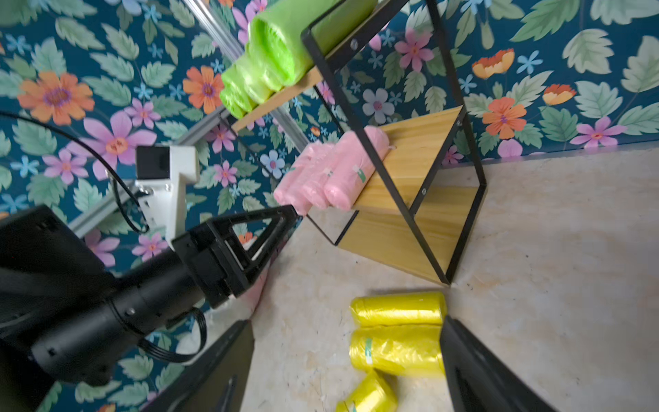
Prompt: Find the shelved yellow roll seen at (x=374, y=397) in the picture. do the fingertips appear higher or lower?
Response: Higher

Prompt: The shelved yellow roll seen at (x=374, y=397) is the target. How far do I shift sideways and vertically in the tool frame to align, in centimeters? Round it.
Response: Right: 4 cm, then down: 24 cm

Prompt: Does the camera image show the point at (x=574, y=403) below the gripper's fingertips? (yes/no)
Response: Yes

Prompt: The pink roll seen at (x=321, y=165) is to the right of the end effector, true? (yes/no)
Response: No

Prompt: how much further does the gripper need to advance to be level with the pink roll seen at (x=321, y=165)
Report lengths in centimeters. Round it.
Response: 30 cm

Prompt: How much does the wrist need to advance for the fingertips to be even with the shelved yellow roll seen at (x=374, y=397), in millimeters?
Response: 90 mm

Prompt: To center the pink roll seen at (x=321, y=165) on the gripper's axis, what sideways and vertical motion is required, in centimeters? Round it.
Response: Left: 3 cm, then down: 3 cm

